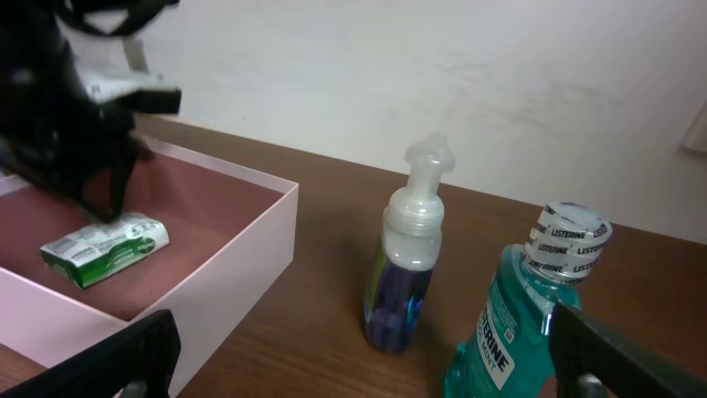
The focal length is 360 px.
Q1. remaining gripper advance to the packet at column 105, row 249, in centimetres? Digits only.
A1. 19.1

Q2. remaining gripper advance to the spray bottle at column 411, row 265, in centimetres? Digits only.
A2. 13.7

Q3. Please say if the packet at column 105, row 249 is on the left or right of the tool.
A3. left

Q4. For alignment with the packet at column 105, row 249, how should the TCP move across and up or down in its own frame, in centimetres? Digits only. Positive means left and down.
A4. 21.5, 9.9

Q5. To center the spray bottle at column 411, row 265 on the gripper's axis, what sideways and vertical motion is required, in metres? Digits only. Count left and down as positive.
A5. -0.042, 0.077

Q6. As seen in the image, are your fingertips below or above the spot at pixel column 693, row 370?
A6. above

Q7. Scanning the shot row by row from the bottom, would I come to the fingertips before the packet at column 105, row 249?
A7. yes

